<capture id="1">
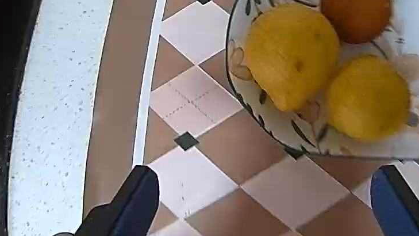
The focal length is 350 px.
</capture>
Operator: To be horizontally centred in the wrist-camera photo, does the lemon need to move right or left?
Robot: left
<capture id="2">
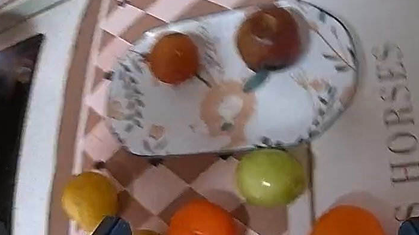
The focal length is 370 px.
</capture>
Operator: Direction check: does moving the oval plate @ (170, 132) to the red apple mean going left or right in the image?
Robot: right
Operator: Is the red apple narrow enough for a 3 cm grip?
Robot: No
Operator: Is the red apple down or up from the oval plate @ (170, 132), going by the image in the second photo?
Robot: up
